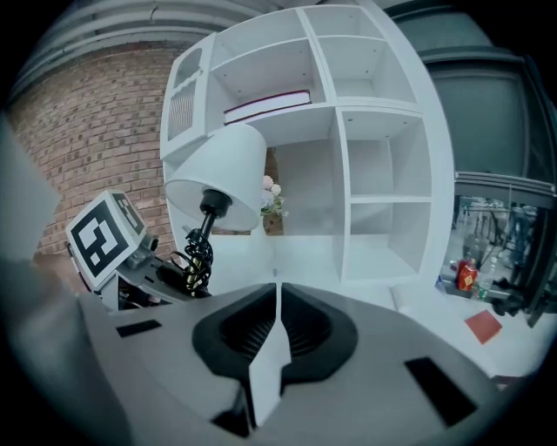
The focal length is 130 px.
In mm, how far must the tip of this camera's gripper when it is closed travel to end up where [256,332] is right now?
41

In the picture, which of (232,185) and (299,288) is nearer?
(299,288)

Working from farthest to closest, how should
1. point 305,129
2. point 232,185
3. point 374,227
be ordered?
point 374,227, point 305,129, point 232,185

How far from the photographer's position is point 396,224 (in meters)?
0.43

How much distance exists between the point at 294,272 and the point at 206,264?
348 millimetres

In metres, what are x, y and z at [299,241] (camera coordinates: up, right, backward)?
(-0.095, 0.093, -0.591)

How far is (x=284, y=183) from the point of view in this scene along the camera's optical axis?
109.7 centimetres

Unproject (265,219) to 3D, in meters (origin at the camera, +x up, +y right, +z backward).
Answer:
(0.016, -0.113, -1.095)

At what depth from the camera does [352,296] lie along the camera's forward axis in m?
0.29

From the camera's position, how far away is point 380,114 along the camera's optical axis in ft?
0.79

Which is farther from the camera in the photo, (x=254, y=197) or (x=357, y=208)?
(x=357, y=208)

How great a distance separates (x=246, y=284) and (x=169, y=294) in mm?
330

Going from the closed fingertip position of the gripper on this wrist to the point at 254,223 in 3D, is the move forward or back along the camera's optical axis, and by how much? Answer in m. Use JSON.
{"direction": "forward", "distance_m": 0.103}

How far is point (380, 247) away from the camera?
19.43 inches

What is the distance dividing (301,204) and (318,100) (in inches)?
30.22

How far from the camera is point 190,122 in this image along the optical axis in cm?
35.8

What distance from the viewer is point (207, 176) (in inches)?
5.19

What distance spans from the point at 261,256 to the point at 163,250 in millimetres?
678

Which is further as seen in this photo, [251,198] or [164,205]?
[164,205]

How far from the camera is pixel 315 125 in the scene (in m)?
0.37

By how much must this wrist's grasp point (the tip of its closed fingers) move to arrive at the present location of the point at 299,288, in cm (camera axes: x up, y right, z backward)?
(0.1, 2.3, 1.4)

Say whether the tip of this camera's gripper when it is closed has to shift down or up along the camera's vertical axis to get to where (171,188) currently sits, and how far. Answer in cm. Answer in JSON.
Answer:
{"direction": "up", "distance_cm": 9.9}

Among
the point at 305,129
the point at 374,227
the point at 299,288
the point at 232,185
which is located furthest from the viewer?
the point at 374,227

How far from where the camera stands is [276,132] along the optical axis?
0.41 meters

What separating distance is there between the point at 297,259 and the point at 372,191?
46.3 centimetres

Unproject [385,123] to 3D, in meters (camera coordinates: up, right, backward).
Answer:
(0.298, 0.324, -0.277)

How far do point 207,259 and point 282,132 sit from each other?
0.46m
